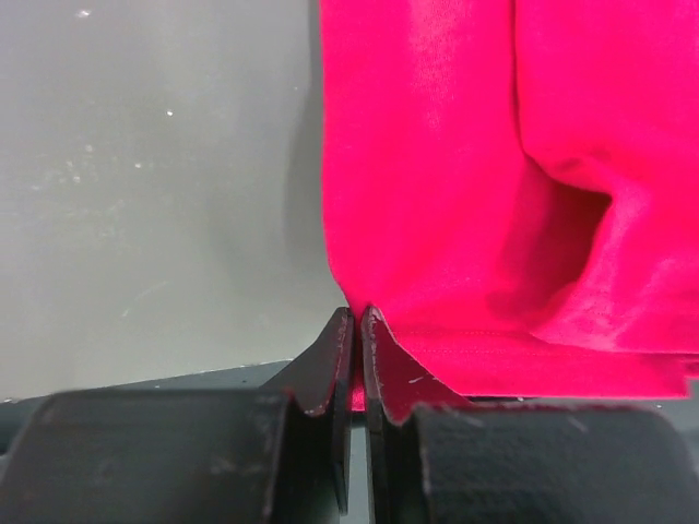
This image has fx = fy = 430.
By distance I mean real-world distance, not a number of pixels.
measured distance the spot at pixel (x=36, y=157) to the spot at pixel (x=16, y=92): 2.2 cm
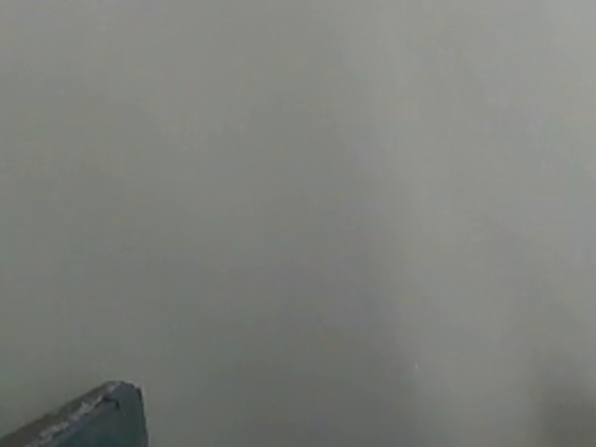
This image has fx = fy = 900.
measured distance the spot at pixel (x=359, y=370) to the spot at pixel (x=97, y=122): 7.3 cm
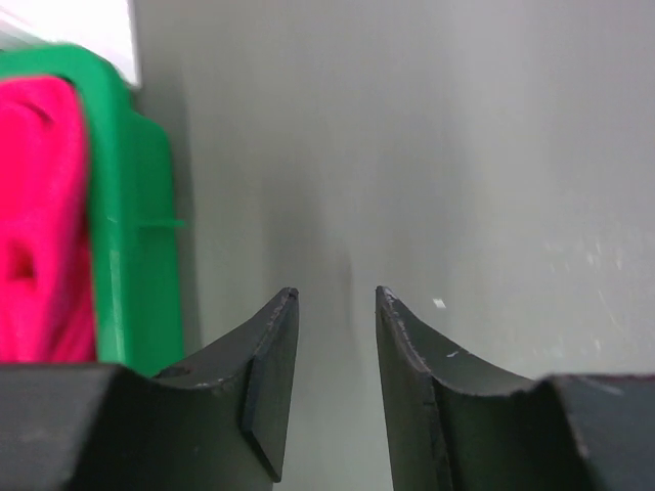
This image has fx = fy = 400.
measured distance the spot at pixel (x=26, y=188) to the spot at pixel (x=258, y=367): 11.2 cm
